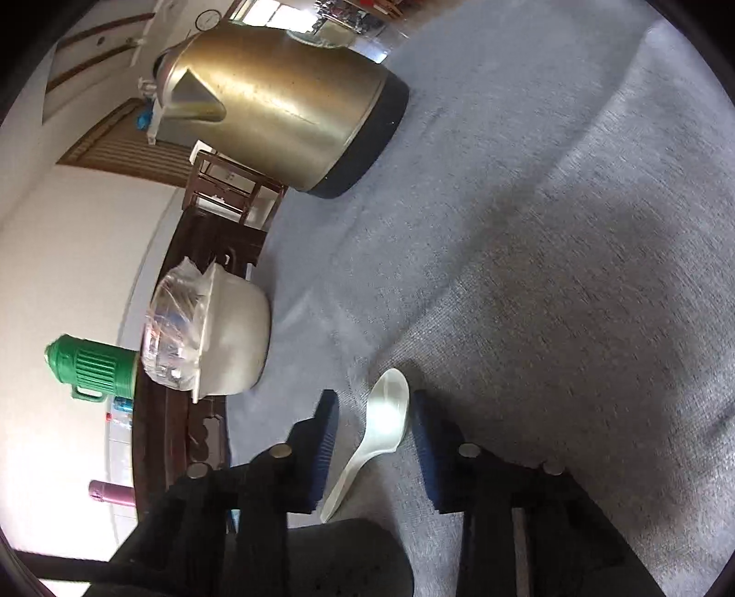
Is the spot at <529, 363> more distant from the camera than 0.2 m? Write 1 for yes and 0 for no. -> 0
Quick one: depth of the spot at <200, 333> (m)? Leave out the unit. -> 0.24
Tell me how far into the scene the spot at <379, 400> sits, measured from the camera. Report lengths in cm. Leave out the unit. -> 14
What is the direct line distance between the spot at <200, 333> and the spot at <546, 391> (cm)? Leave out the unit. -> 28
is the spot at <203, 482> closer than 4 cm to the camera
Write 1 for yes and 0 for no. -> 0
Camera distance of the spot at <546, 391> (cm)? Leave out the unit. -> 8
